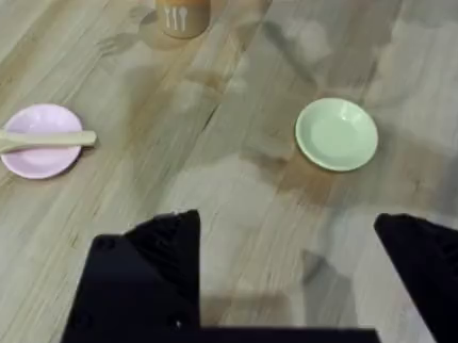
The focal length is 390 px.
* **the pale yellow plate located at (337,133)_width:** 0.081 m.
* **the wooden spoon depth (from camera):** 0.366 m.
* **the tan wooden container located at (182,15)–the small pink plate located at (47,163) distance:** 0.201 m.
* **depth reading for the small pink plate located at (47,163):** 0.367 m.
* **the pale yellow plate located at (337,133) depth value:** 0.384 m.
